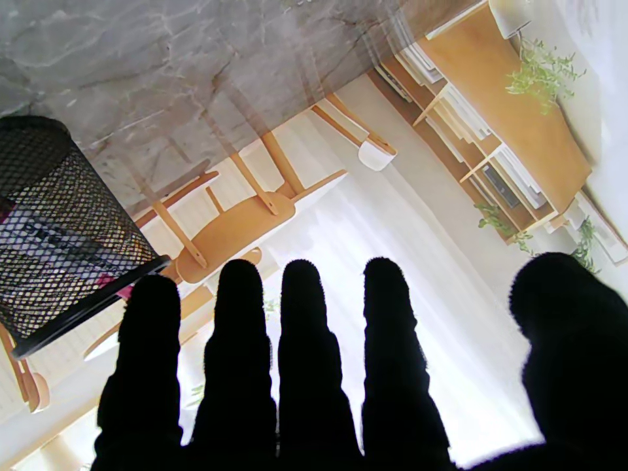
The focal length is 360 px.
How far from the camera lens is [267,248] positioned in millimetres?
476

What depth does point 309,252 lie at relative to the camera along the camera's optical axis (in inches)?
18.83

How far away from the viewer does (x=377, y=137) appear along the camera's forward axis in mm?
533

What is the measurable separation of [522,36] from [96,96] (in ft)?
2.288

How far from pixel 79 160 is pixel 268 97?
22.0cm

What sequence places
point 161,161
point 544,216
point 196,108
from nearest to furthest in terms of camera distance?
point 196,108, point 161,161, point 544,216

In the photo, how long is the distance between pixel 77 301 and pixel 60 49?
0.112m

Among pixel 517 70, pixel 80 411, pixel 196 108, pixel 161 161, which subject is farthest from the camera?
pixel 517 70

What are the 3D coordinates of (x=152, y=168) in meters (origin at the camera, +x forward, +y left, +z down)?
(0.361, 0.161, -0.067)

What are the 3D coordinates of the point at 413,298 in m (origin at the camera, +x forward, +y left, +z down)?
(0.480, -0.136, 0.086)

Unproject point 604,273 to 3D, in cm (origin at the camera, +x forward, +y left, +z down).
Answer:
(54.4, -45.7, 5.9)

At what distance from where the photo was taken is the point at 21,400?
43.4 centimetres

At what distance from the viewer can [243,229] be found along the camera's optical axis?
478 mm

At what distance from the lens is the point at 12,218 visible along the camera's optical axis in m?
0.177

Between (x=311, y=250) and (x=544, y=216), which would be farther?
(x=544, y=216)

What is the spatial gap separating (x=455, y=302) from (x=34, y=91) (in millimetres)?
481

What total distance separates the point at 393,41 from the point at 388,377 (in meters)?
0.508

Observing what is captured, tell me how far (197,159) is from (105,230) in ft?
0.786

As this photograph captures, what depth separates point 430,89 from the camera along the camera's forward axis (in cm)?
56.0

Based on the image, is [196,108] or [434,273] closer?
[196,108]

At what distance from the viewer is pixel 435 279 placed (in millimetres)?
489

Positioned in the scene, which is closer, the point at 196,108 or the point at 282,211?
the point at 196,108

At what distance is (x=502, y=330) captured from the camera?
0.486 m
